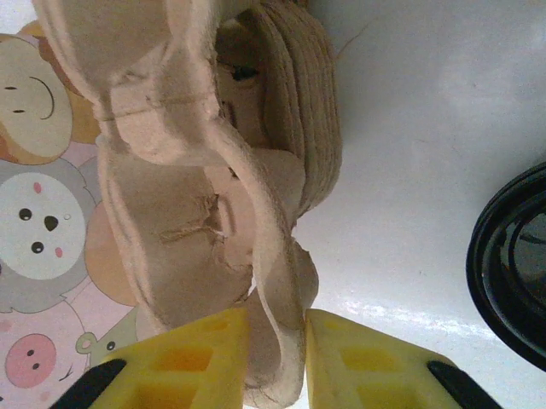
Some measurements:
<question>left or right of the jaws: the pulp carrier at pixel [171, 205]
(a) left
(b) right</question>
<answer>a</answer>
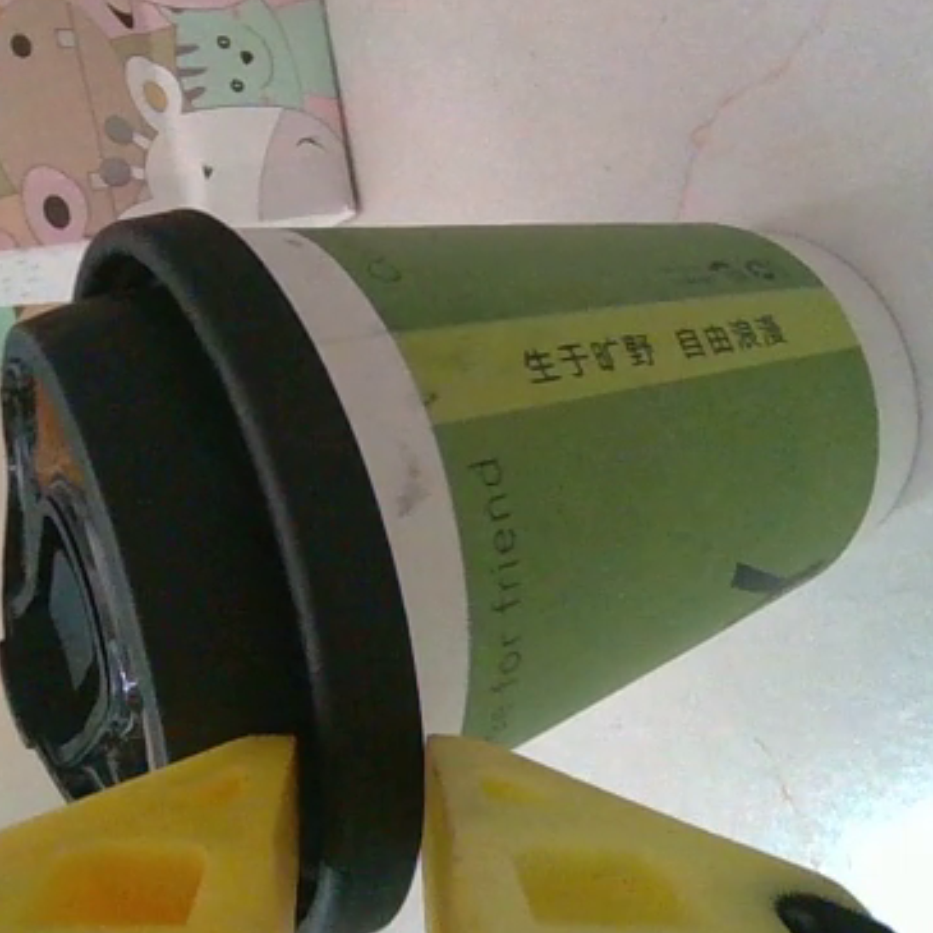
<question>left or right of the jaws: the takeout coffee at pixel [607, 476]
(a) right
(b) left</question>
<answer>a</answer>
